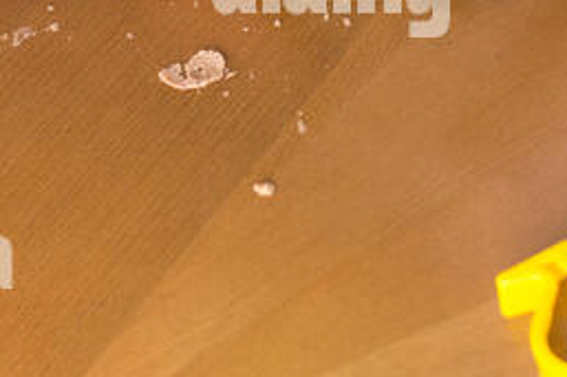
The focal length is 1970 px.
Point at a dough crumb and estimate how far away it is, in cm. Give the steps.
Pixel: (195, 71)
Edges: (162, 80), (223, 62)
Size in the image = sqrt((223 - 162)^2 + (80 - 62)^2) = 64 px
True size: about 2.6 cm
Distance from the camera = focal length * true size / size in the image = 1970 * 2.6 / 64 = 80.0 cm
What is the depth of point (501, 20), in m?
0.801
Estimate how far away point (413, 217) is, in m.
0.748
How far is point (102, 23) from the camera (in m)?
0.806
